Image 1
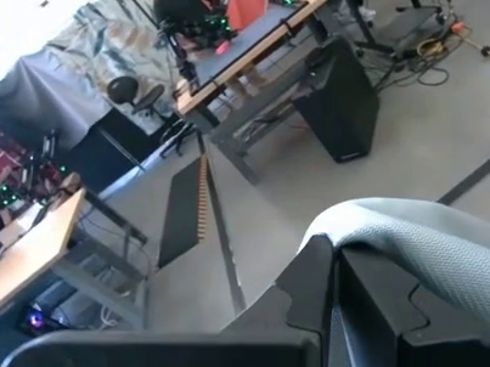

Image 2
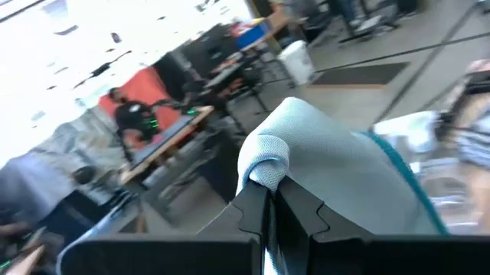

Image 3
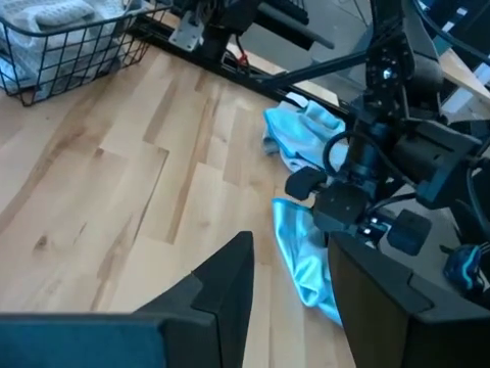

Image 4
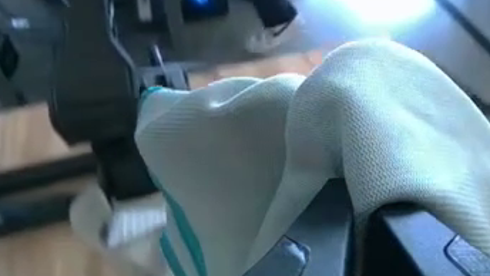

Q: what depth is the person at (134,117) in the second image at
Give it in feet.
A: 9.8
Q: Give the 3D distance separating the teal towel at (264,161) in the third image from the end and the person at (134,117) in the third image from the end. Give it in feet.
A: 10.5
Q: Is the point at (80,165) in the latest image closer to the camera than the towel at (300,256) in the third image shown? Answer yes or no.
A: No.
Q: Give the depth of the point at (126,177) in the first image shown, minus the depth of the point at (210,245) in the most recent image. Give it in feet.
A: 16.5
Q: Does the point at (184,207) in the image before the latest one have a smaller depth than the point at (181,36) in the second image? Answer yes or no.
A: Yes.
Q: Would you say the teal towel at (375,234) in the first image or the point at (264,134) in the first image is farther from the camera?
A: point at (264,134) in the first image
